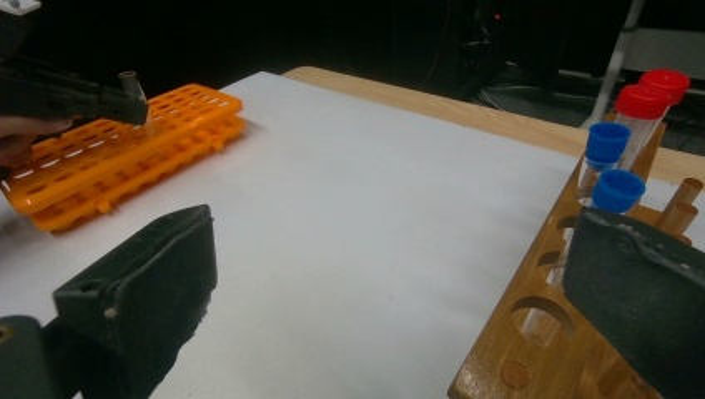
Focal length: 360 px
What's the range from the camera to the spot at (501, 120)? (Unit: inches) 18.6 inches
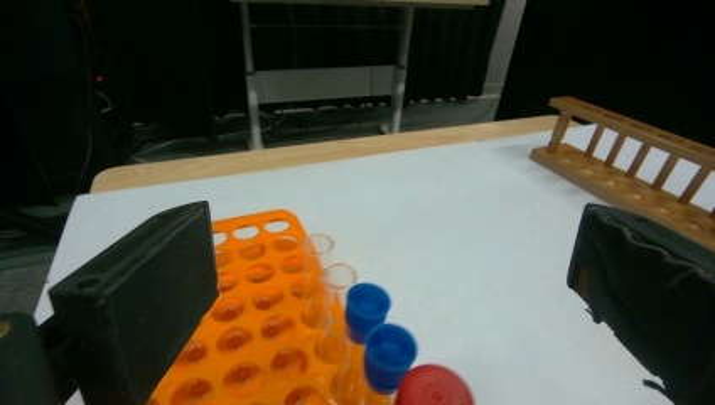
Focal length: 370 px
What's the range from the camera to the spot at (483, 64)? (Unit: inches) 101.4 inches
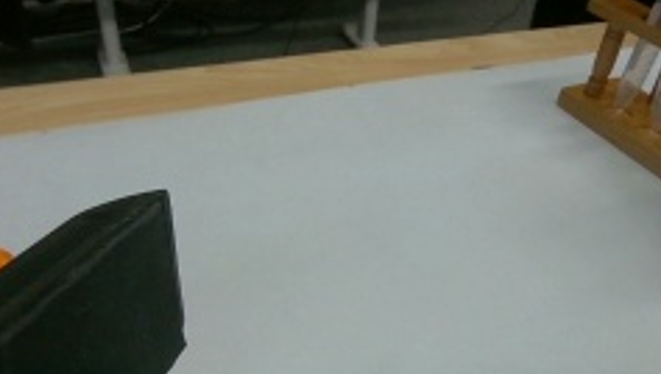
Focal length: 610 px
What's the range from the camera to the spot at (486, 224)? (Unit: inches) 13.0 inches
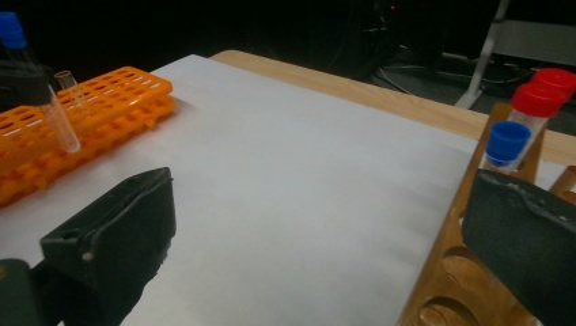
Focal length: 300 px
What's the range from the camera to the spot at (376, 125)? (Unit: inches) 14.6 inches
